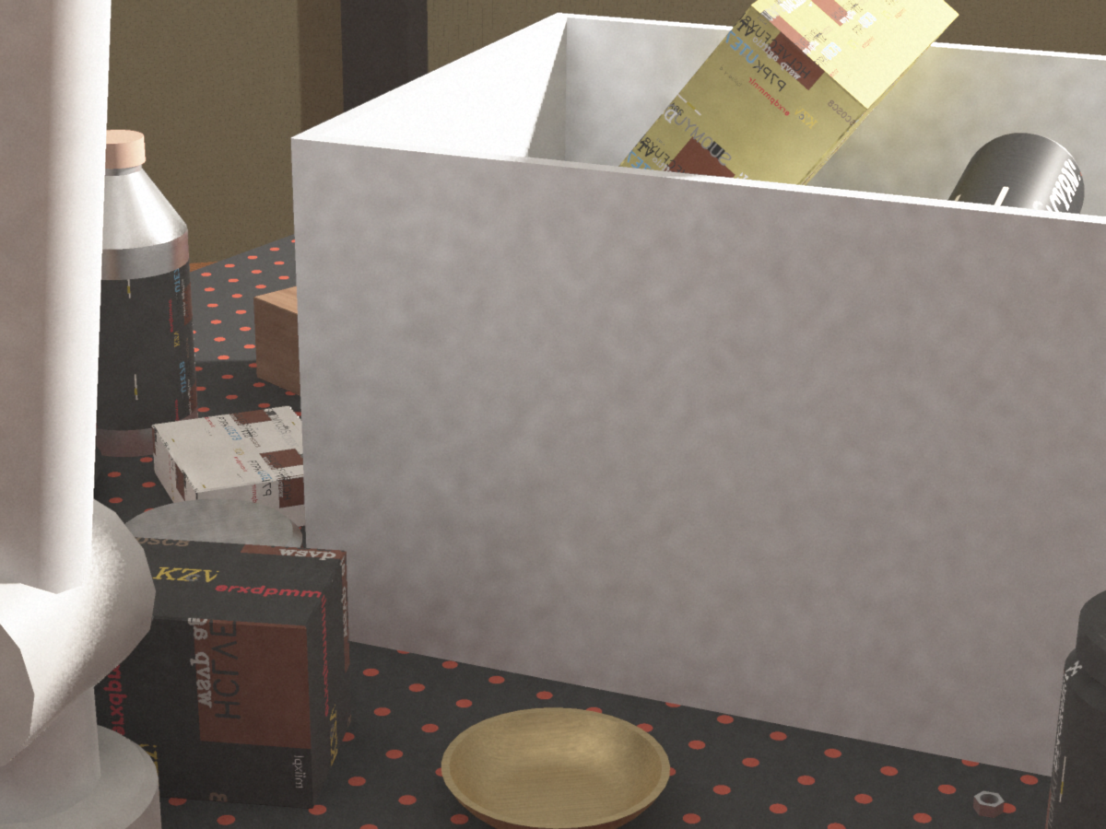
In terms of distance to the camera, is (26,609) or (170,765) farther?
(170,765)

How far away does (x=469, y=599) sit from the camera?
846 mm

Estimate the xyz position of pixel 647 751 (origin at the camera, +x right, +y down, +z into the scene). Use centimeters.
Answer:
(3.6, 12.7, 76.2)

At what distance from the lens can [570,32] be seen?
1.055m

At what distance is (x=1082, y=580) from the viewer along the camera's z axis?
0.746m

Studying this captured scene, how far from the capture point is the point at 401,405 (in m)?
0.825

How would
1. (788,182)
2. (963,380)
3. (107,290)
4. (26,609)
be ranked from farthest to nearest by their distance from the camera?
1. (107,290)
2. (788,182)
3. (963,380)
4. (26,609)

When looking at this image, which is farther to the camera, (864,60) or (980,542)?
(864,60)

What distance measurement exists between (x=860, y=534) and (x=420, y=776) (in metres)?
0.192

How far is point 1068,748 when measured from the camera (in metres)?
0.623

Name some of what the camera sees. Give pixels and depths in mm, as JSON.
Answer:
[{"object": "bowl", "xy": [555, 770], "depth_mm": 771}, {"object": "bottle", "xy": [141, 308], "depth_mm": 1037}]

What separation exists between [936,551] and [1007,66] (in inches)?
12.57

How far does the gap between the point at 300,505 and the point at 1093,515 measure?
401 millimetres

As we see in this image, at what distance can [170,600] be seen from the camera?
0.741m

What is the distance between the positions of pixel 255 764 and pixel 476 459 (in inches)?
6.12

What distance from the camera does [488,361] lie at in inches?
31.64

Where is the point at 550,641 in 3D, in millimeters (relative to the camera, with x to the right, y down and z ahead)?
(-1, 94, 838)

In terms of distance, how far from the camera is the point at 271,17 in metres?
3.961
